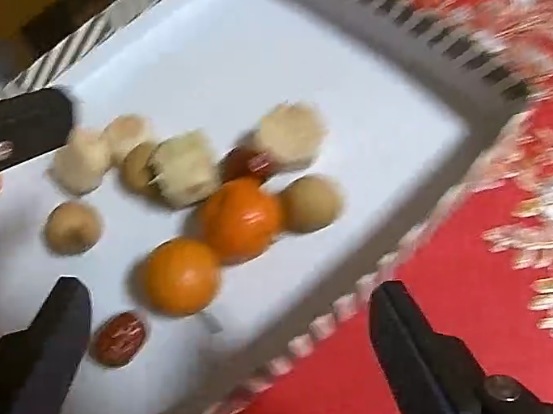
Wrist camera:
**Reading this image like a line of Arabic text, which would you reach first, the dark red date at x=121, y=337 or the small orange at x=242, y=217?**
The small orange

**If a divider is placed between the small orange at x=242, y=217 and the dark red date, on which side of it in the image does the small orange at x=242, y=217 end up, right or left?**
Right

**Ranking the objects by how close they appear to the image's bottom edge, closest first, does the dark red date rank above the small orange at x=242, y=217?**
Yes

